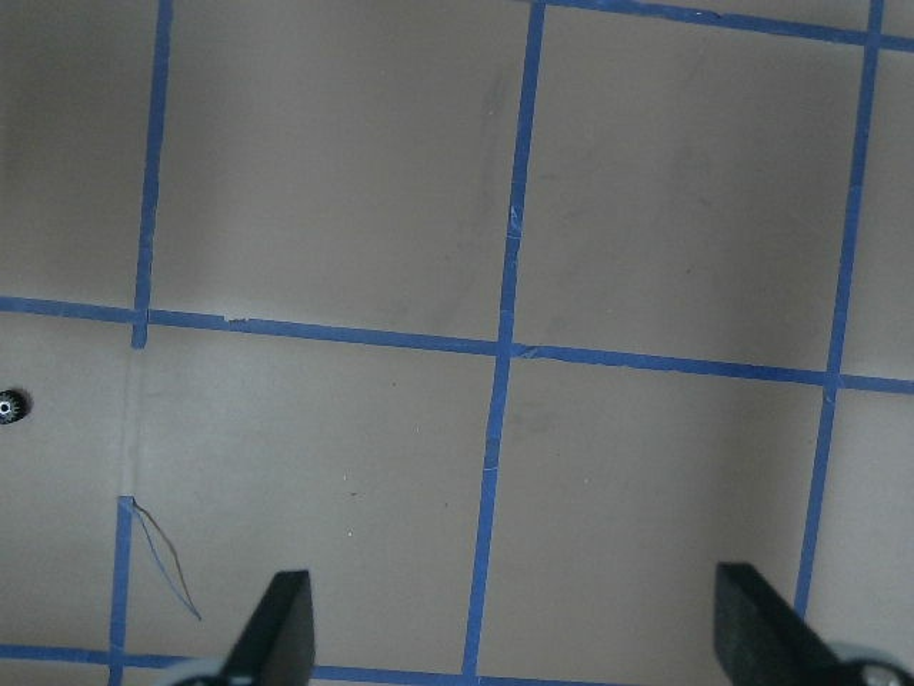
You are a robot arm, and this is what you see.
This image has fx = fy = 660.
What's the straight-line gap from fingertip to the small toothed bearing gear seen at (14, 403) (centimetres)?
41.2 cm.
